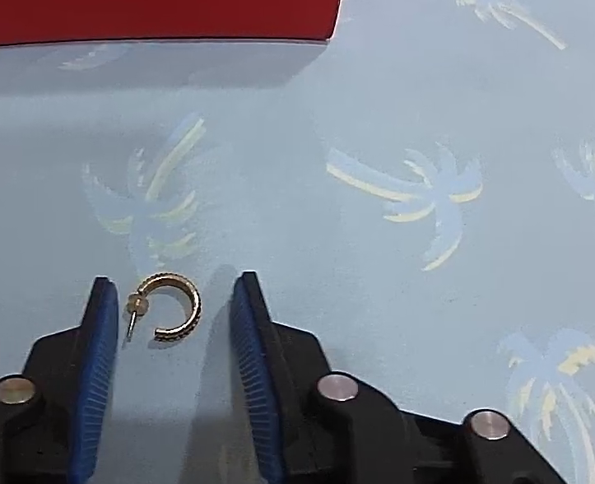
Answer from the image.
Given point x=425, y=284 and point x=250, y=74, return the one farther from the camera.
That would be point x=250, y=74.
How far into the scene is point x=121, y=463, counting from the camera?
10.7 cm from the camera.
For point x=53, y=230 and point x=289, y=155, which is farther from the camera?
Looks like point x=289, y=155.
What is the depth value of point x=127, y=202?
Maybe 13.8 cm.
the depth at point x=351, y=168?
Close to 15.3 cm.
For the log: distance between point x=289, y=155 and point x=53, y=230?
approx 7.2 cm
